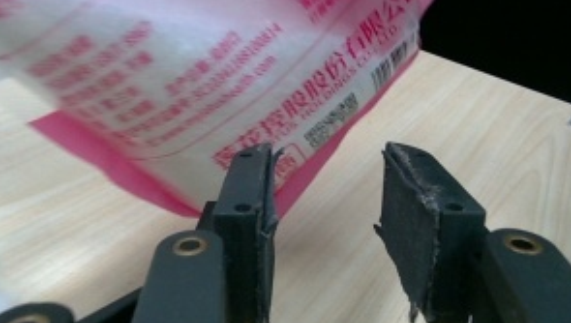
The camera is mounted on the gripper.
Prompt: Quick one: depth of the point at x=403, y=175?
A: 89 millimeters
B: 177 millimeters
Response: A

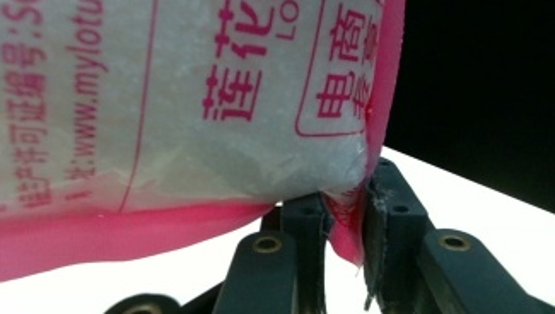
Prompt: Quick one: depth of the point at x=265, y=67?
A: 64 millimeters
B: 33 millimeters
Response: A

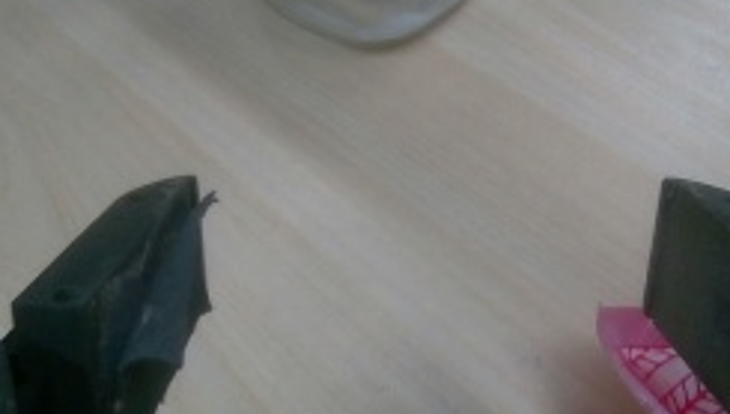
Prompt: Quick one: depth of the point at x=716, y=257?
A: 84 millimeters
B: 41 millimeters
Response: A

